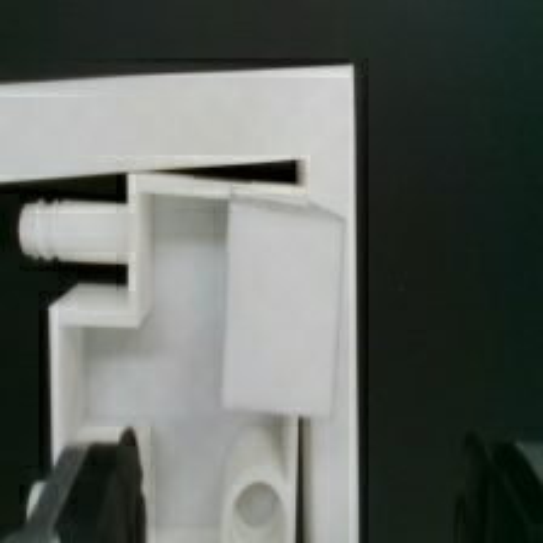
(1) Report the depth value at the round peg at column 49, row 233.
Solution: Approximately 158 millimetres.
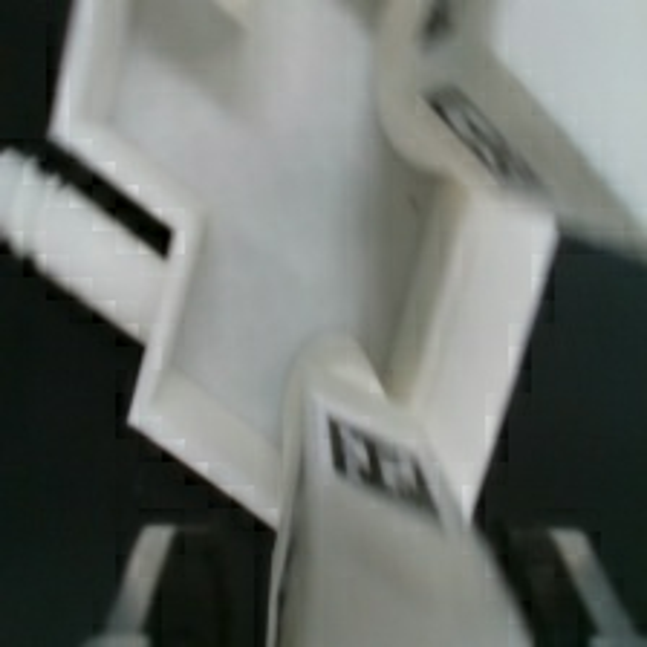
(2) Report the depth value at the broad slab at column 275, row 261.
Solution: Approximately 145 millimetres.
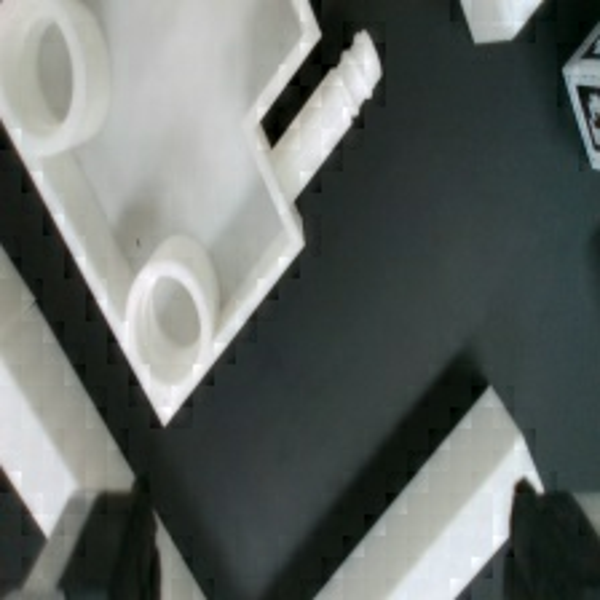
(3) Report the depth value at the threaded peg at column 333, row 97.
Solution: Approximately 164 millimetres.
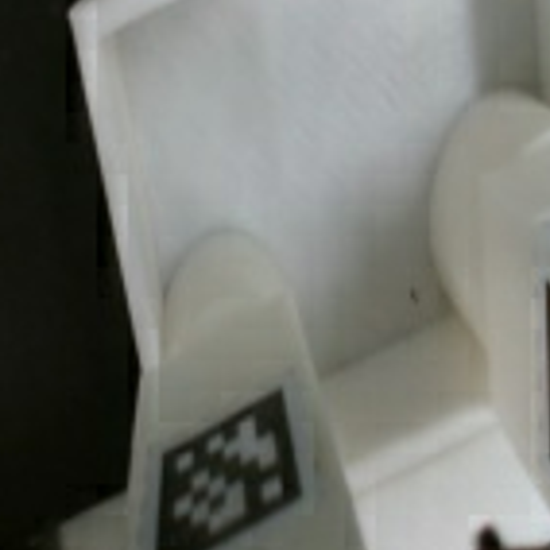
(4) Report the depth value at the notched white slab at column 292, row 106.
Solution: Approximately 143 millimetres.
